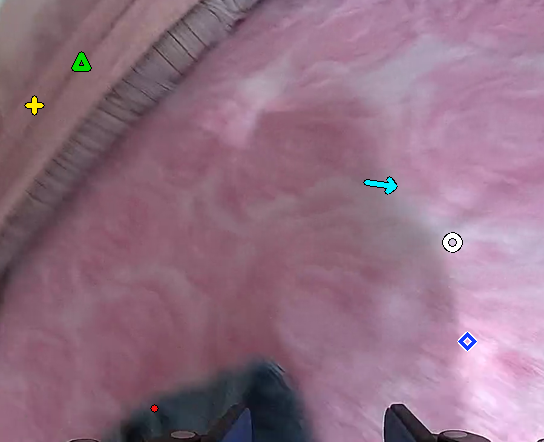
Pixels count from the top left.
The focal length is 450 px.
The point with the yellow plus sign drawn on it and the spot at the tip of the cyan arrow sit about 13.8 inches from each other.
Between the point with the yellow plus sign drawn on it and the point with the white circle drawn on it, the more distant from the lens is the point with the yellow plus sign drawn on it.
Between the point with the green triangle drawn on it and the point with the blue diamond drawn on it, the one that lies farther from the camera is the point with the green triangle drawn on it.
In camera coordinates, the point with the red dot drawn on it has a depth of 9.2 inches.
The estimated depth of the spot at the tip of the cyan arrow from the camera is 8.6 inches.
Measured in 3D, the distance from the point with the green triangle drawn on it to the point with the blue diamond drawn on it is 15.7 inches.
